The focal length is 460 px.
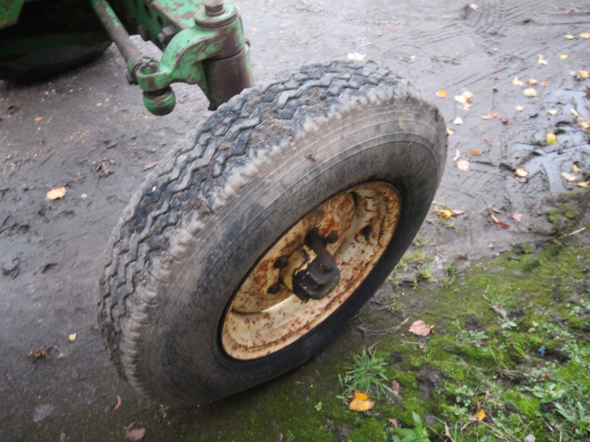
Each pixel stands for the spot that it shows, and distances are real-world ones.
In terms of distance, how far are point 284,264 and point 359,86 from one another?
0.77 metres

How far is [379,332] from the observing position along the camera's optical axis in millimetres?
2435

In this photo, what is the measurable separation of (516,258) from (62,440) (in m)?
2.62

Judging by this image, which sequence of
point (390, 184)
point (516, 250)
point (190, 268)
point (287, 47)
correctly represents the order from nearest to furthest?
point (190, 268) < point (390, 184) < point (516, 250) < point (287, 47)

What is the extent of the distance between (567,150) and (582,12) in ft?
8.46

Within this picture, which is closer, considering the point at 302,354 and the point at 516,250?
the point at 302,354

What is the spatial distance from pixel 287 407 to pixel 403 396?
55 centimetres

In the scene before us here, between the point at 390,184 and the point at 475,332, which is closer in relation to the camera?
the point at 390,184

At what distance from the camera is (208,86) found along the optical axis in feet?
6.66

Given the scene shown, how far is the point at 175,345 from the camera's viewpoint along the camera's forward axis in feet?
5.03

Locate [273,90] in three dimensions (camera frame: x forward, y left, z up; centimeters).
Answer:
(156, 7, 45)

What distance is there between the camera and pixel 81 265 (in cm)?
292

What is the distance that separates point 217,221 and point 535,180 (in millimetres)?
2671

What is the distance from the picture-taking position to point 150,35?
2.32m

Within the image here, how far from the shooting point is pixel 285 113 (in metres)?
1.47

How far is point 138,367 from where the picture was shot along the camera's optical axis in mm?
1572

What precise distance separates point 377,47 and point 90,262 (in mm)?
3383

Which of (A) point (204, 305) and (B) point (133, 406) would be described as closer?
(A) point (204, 305)

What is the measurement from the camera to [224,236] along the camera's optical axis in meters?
1.40

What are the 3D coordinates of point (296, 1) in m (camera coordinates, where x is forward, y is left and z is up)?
(5.37, -0.01, 2.58)

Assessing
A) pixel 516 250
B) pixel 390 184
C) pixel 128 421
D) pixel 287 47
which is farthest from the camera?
pixel 287 47

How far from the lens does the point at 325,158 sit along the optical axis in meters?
1.46

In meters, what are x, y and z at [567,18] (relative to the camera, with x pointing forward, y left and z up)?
(4.93, -2.88, 2.15)
